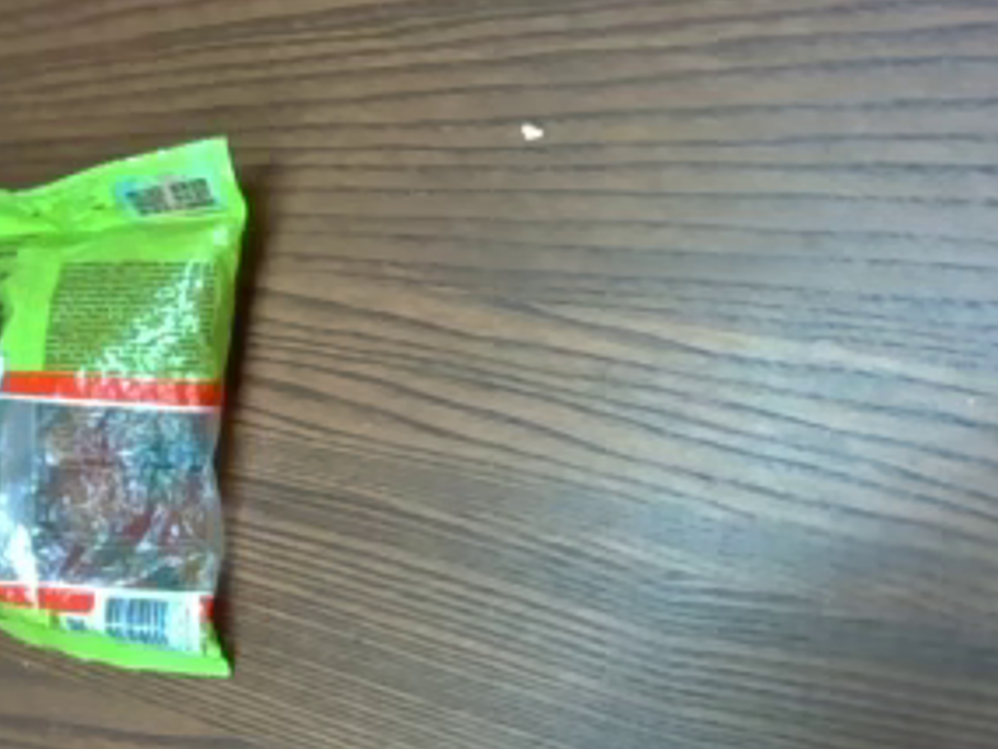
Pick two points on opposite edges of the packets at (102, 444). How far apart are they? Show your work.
Actual span ≈ 17.2 cm
Opposite edges: (72, 176), (128, 667)
Apparent span = √((128 - 72)² + (667 - 176)²) = 494 px
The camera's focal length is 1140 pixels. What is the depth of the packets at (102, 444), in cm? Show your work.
Distance from the camera = focal length · actual span / apparent span = 1140 · 17.2 / 494 = 39.7 cm
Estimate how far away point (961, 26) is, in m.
0.31
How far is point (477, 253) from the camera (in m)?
0.37
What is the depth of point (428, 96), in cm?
37.5
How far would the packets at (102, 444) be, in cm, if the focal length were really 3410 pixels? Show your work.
Distance from the camera = focal length · actual span / apparent span = 3410 · 17.2 / 494 = 118.7 cm
